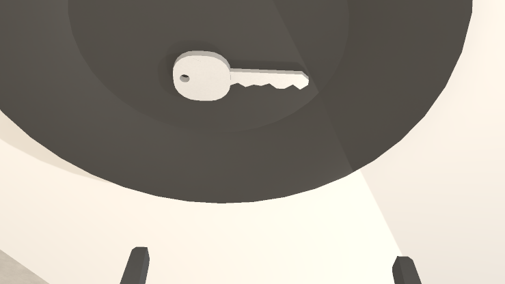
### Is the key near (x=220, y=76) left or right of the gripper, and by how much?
Left 2.0 centimeters

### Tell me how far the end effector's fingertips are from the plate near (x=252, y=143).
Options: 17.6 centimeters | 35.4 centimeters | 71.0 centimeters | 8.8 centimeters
8.8 centimeters

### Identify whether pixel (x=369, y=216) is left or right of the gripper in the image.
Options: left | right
right

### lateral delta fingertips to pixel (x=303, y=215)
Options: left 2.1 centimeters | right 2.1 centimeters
right 2.1 centimeters

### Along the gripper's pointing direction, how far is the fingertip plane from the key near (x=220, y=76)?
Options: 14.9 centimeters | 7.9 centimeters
7.9 centimeters

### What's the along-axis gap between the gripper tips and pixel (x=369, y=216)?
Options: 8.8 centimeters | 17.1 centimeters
8.8 centimeters

